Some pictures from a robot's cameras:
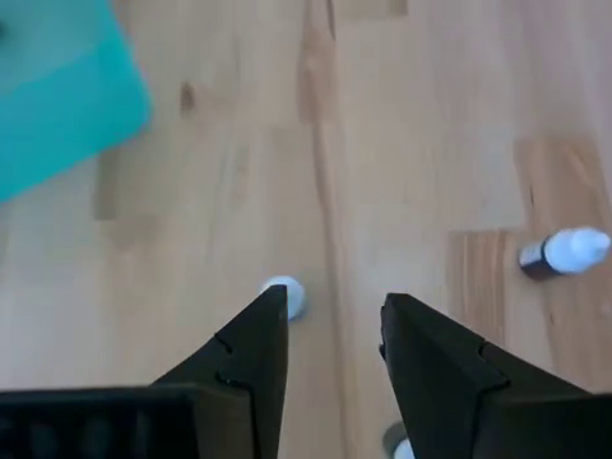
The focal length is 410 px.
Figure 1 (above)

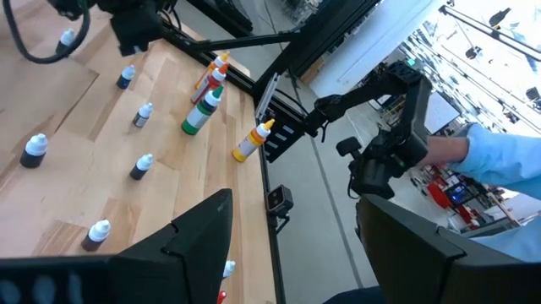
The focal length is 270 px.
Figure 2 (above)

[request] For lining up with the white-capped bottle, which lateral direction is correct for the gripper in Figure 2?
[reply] left
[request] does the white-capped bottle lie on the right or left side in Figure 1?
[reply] right
